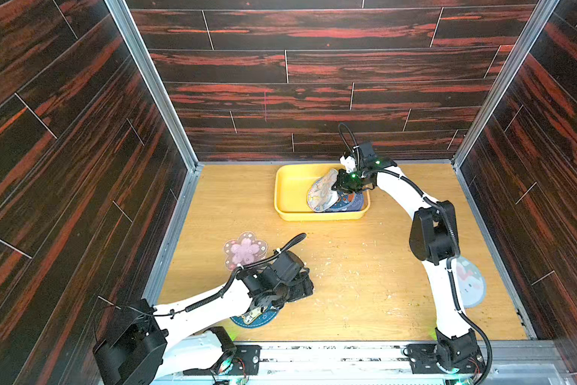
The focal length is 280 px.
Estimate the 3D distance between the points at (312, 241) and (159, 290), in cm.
51.7
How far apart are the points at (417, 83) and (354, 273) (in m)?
0.680
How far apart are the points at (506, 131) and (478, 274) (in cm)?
49.5
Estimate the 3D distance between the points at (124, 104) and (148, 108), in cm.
13.4
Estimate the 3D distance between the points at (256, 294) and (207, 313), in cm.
10.8
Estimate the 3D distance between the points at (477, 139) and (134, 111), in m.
1.247
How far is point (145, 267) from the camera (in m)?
0.926
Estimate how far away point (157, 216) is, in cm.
99.9
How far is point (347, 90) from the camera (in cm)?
96.5
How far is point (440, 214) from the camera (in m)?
0.651
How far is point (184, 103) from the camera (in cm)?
101.3
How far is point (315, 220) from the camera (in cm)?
103.7
